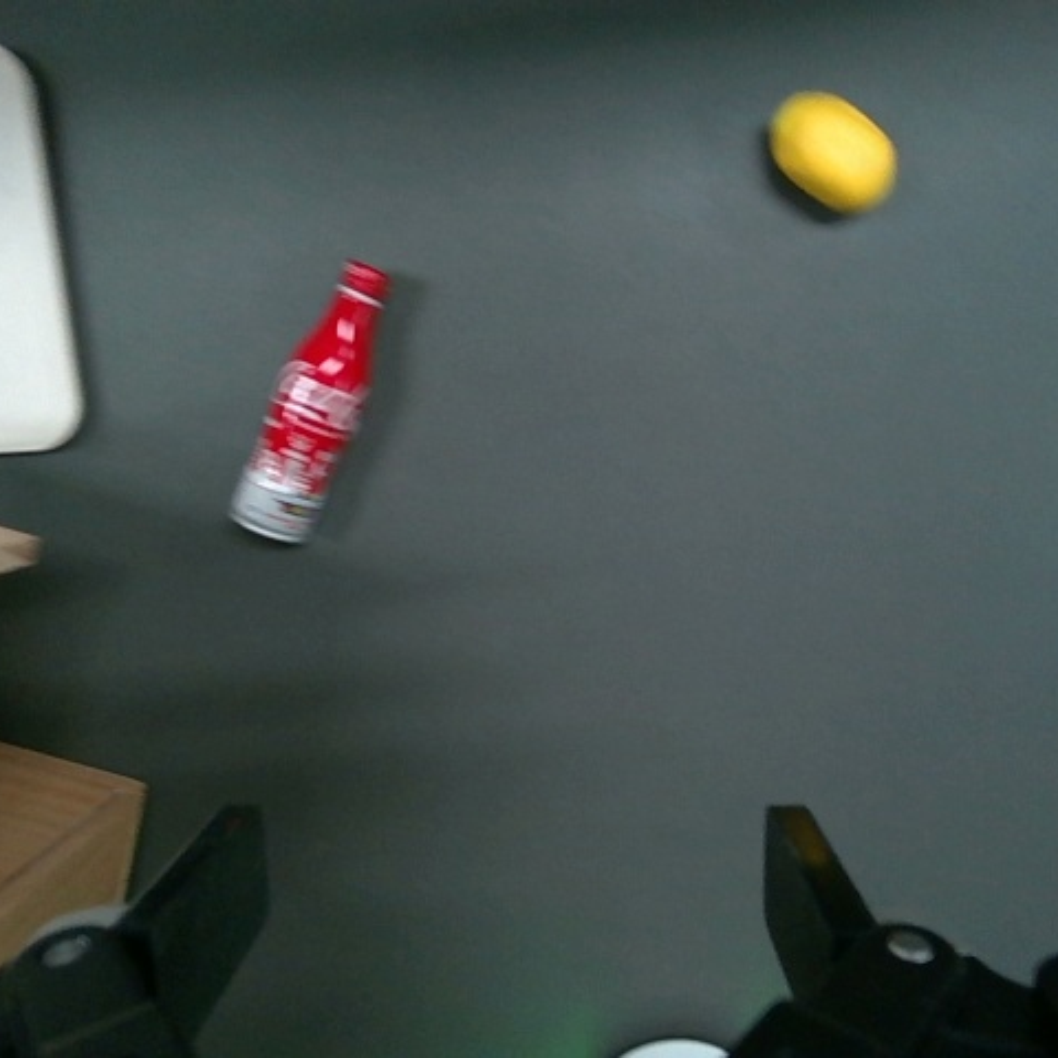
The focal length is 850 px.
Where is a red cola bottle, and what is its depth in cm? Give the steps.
Pixel: (320, 386)
Endpoints: (267, 537), (367, 266)
Apparent span = sqrt((367 - 267)^2 + (537 - 266)^2) = 289 px
True span: about 18.8 cm
Depth = focal length * true span / apparent span = 850 * 18.8 / 289 = 55.3 cm
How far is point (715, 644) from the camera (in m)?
0.615
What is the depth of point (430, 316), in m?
0.576
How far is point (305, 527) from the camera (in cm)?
58.0
